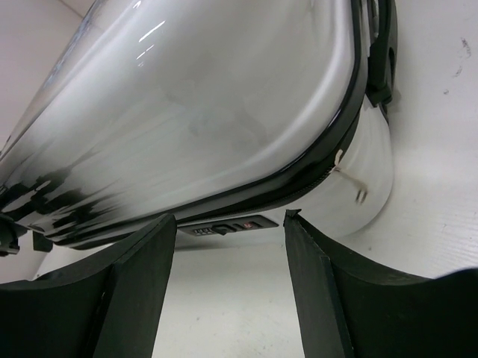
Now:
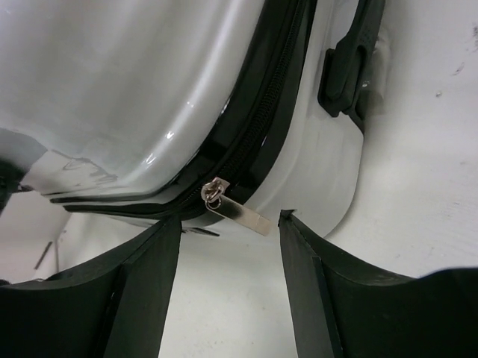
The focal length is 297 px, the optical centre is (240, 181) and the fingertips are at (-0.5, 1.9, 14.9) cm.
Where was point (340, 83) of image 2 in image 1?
[382, 74]
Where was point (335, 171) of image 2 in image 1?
[382, 156]
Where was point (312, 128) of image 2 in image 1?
[364, 115]
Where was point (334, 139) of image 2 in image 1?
[378, 127]
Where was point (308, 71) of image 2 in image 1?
[366, 60]
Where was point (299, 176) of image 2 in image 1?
[362, 157]
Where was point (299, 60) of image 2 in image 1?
[363, 48]
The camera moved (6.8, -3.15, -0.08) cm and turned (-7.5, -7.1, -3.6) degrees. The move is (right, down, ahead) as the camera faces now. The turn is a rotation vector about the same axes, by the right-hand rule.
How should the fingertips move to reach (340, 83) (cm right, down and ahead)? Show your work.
In image 1: (382, 74)
Lens distortion: small
Without the rotation = (382, 74) rotated by (7.5, 7.1, 3.6) degrees = (450, 29)
Disparity in x = 450 - 340 = 110 px
Pixels from centre = 450 - 240 = 210 px
Depth = (focal length × move right - pixels from centre × move ahead) / disparity = (297 × 6.8 - 210 × (-0.08)) / 110 = (2019.6 - (-16.8)) / 110 = 2036.4 / 110 = 18.5 cm
Right of the camera = (x - centre x) × depth / focal length = (340 - 240) × 18.5 / 297 = 6.2 cm
Down from the camera = (y - centre y) × depth / focal length = (83 - 181) × 18.5 / 297 = -6.1 cm
From the fingertips = (right, down, depth) - fingertips = (6.2, -6.1, 18.5) - (-0.5, 1.9, 14.9) = (6.7, -8.0, 3.6) cm
Between the fingers? no
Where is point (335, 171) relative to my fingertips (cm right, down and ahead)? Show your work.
In image 1: (382, 156)
Lens distortion: small
Without the rotation = (382, 156) rotated by (7.5, 7.1, 3.6) degrees = (436, 124)
Disparity in x = 436 - 335 = 101 px
Pixels from centre = 436 - 240 = 196 px
Depth = (focal length × move right - pixels from centre × move ahead) / disparity = (297 × 6.8 - 196 × (-0.08)) / 101 = (2019.6 - (-15.68)) / 101 = 2035.28 / 101 = 20.2 cm
Right of the camera = (x - centre x) × depth / focal length = (335 - 240) × 20.2 / 297 = 6.5 cm
Down from the camera = (y - centre y) × depth / focal length = (171 - 181) × 20.2 / 297 = -0.7 cm
From the fingertips = (right, down, depth) - fingertips = (6.5, -0.7, 20.2) - (-0.5, 1.9, 14.9) = (7.0, -2.6, 5.3) cm
Between the fingers? no
